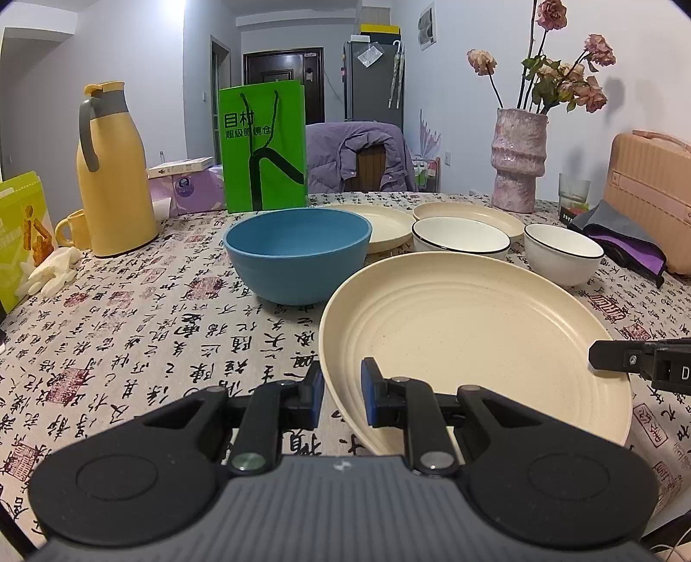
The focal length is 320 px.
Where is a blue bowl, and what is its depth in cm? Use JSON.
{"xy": [277, 262], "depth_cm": 26.2}
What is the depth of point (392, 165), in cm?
126.1
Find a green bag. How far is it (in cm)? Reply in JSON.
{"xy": [262, 118], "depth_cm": 57.8}
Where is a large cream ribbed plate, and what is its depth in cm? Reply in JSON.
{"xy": [449, 320], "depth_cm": 21.3}
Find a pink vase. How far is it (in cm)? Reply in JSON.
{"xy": [519, 147], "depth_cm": 59.4}
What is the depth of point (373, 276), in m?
0.22
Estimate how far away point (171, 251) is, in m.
0.47
